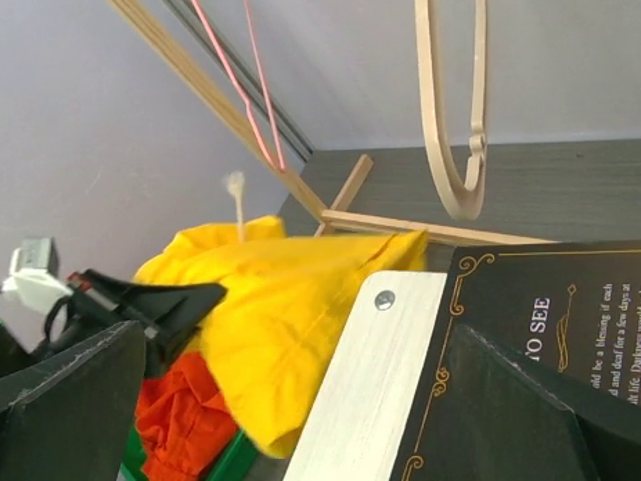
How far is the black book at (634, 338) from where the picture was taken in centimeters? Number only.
20.2
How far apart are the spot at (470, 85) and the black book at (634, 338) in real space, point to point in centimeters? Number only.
61.2
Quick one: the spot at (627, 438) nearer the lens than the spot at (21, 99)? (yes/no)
Yes.
